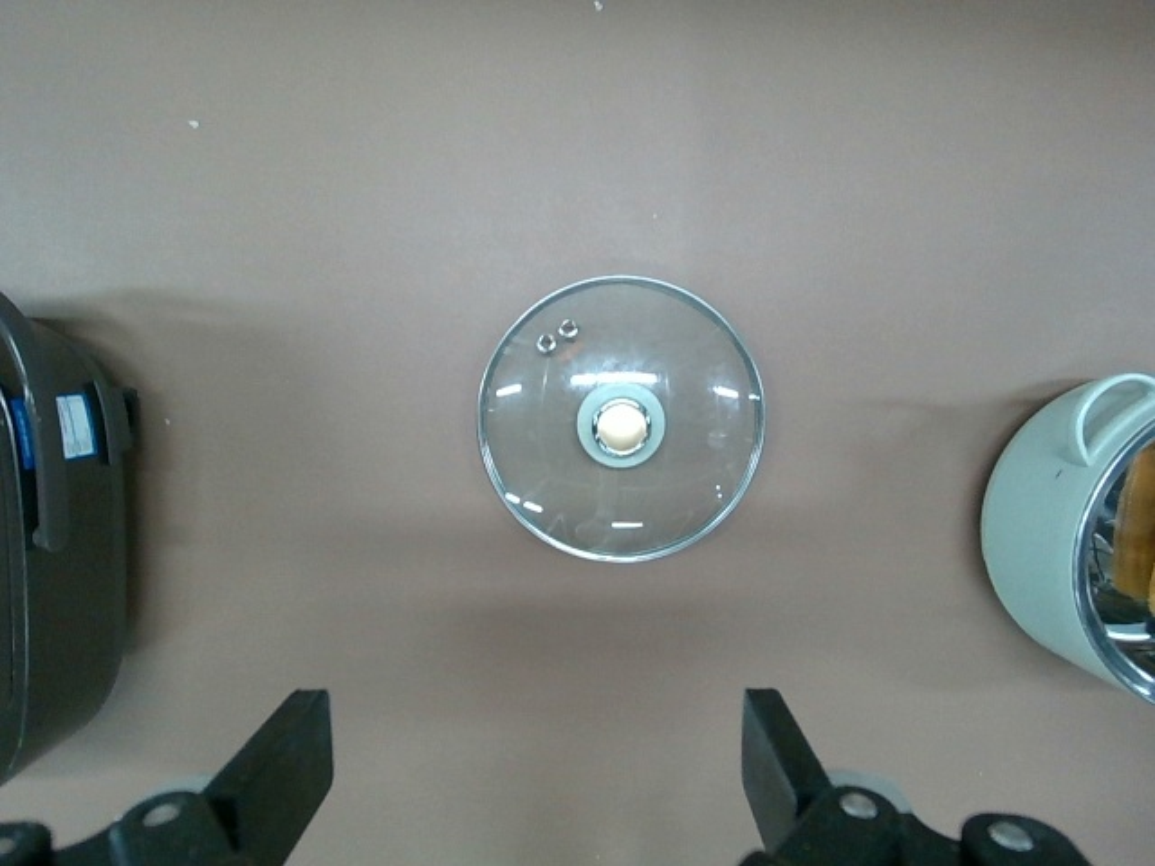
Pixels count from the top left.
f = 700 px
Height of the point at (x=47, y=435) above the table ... 131 mm
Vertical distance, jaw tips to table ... 437 mm
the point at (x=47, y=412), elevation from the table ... 125 mm
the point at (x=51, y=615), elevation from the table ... 130 mm
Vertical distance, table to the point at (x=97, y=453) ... 74 mm
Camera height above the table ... 593 mm
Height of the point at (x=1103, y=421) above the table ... 97 mm
